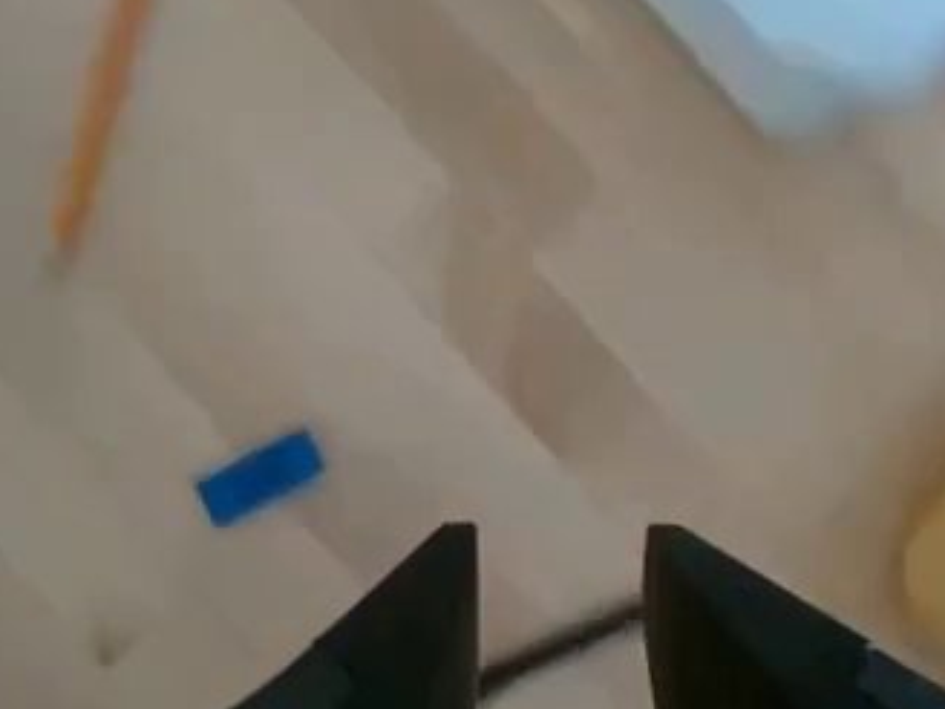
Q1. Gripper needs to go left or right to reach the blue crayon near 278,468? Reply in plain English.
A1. In this image, the blue crayon near 278,468 sits on the gripper's left.

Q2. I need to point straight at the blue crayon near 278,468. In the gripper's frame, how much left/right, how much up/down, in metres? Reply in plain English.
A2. Aligning the claw with the blue crayon near 278,468 in the gripper's own frame takes 0.095 m left and 0.101 m down.

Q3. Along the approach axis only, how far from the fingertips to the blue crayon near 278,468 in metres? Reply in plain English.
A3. Only counting the approach direction, the blue crayon near 278,468 is forward of the fingertip plane by 0.242 m.

